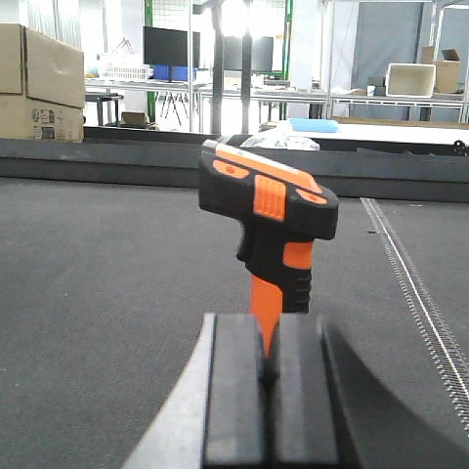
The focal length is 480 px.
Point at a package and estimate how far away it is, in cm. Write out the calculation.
Pixel: (22, 92)
Opposite edges: (15, 138), (21, 27)
Size in pixels = sqrt((21 - 15)^2 + (138 - 27)^2) = 111 px
Physical size ≈ 21.3 cm
Distance = focal length * physical size / size in pixels = 480 * 21.3 / 111 = 92.1 cm
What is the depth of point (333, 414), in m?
0.092
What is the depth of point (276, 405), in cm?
9.1
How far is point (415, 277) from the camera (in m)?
0.595
